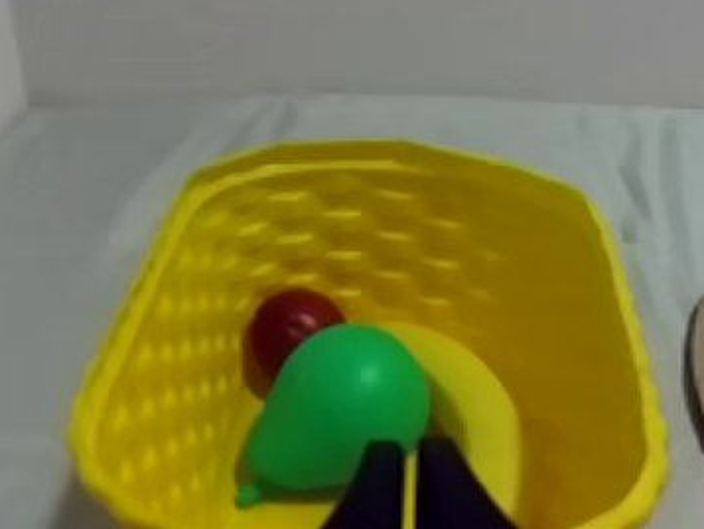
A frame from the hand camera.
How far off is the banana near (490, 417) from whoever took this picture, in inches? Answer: Approximately 13.4 in.
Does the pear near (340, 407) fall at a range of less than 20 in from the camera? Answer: yes
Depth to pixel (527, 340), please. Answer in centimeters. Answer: It's 35.9 cm away.
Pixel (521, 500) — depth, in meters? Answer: Looks like 0.313 m.
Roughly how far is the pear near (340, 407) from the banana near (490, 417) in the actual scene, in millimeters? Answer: About 76 mm, straight-line.
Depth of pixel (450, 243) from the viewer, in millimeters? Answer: Somewhere near 389 mm.
